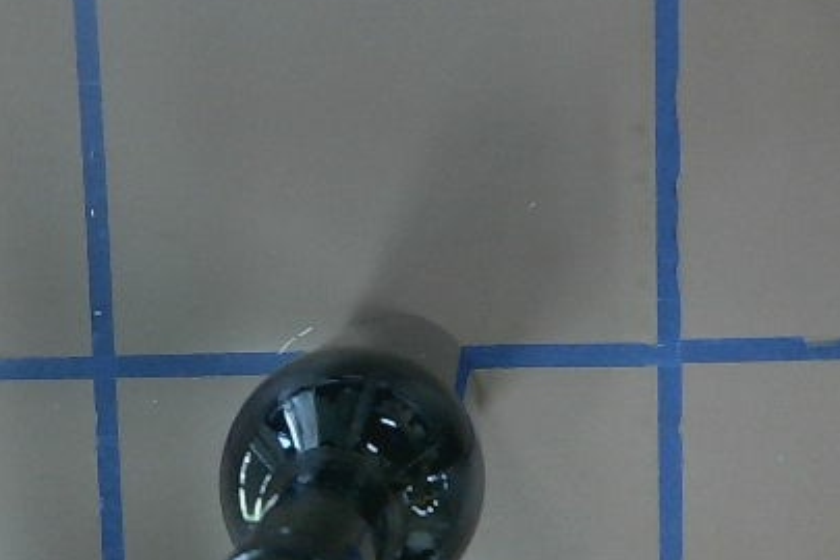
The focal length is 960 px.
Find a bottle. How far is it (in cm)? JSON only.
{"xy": [353, 465], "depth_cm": 22.9}
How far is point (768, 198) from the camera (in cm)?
38.9
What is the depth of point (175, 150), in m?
0.408
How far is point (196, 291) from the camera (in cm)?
41.2
